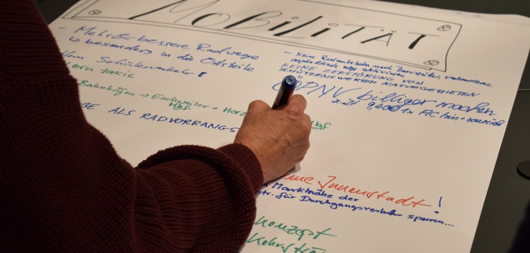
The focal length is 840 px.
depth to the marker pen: 1.130 metres
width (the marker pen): 0.017 metres
